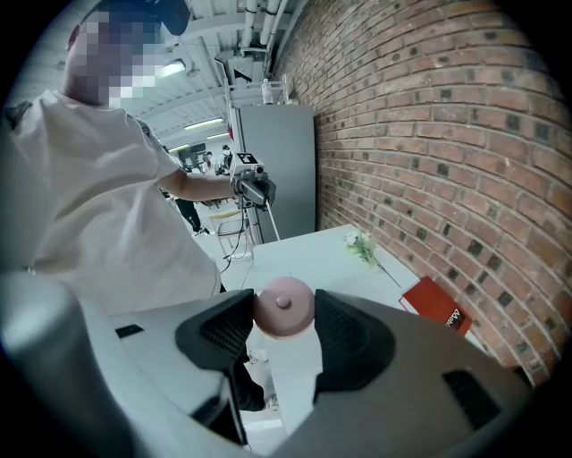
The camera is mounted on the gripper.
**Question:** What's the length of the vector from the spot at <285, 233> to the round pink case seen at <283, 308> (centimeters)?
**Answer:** It comes to 108.0 centimeters.

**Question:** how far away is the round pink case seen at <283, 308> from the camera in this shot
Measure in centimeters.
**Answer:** Somewhere near 9.0 centimeters.

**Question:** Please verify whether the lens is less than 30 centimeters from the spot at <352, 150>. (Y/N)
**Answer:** N

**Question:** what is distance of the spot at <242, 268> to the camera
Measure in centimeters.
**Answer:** I'd estimate 161.7 centimeters.

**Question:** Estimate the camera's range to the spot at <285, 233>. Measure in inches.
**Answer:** Somewhere near 46.0 inches.

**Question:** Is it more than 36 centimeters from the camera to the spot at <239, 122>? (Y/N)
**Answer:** Y

